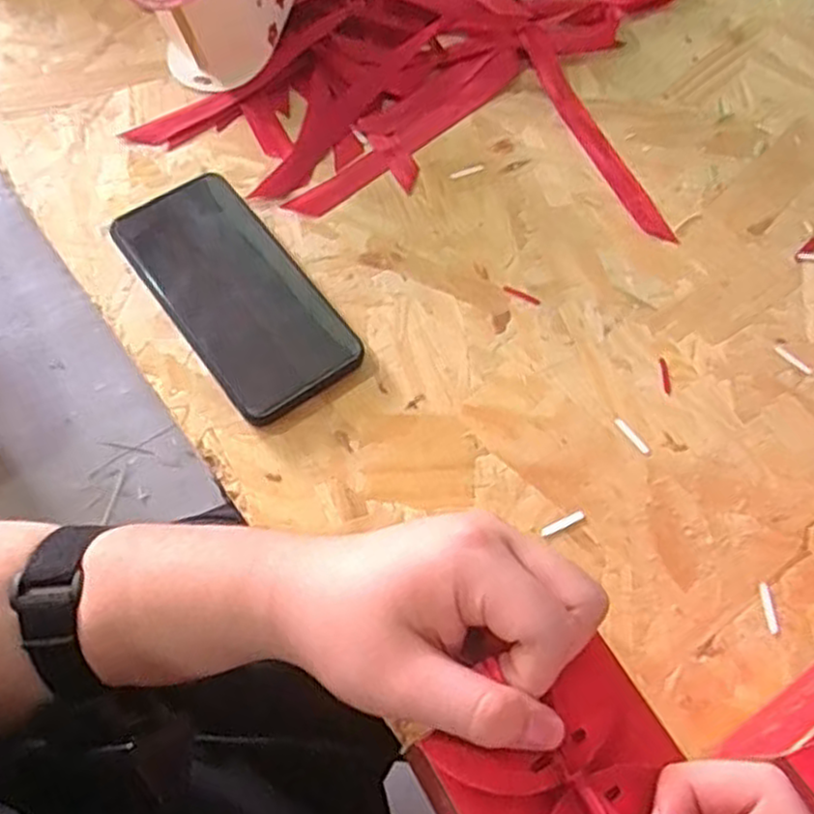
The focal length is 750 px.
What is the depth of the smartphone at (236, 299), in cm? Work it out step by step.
Opposite edges: (161, 194), (310, 398)
Actual span across the view: about 14.7 cm
Apparent span = sqrt((310 - 161)^2 + (398 - 194)^2) = 253 px
Depth = focal length * actual span / apparent span = 750 * 14.7 / 253 = 43.6 cm
